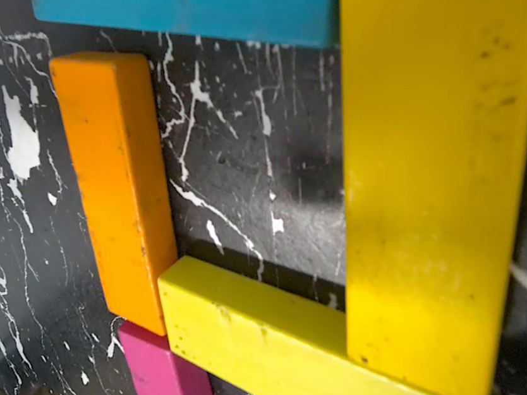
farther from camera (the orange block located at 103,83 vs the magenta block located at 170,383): magenta block
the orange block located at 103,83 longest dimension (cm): 9
